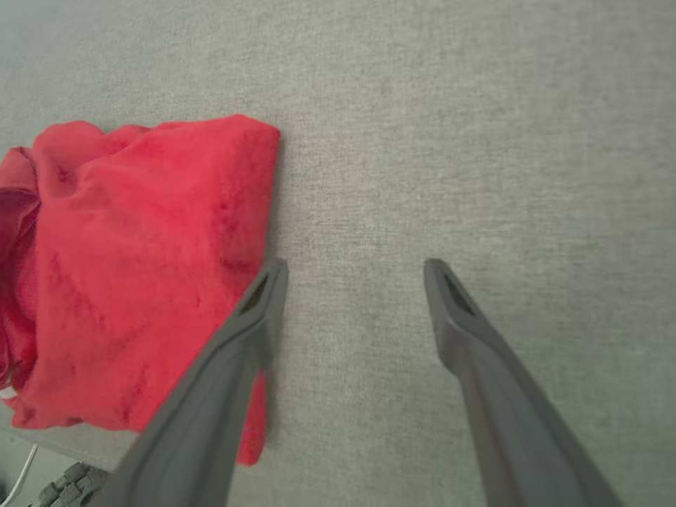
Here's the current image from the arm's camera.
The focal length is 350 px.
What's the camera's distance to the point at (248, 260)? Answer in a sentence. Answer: The z-distance from the camera to the point at (248, 260) is 15.5 centimeters.
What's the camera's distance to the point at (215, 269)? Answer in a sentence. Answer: The z-distance from the camera to the point at (215, 269) is 14.5 centimeters.
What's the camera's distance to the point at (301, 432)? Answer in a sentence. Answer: The z-distance from the camera to the point at (301, 432) is 15.3 centimeters.
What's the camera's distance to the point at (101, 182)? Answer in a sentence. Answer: The z-distance from the camera to the point at (101, 182) is 17.1 centimeters.
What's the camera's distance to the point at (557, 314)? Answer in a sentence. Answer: The z-distance from the camera to the point at (557, 314) is 12.2 centimeters.
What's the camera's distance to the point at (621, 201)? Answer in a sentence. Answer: The z-distance from the camera to the point at (621, 201) is 12.0 centimeters.
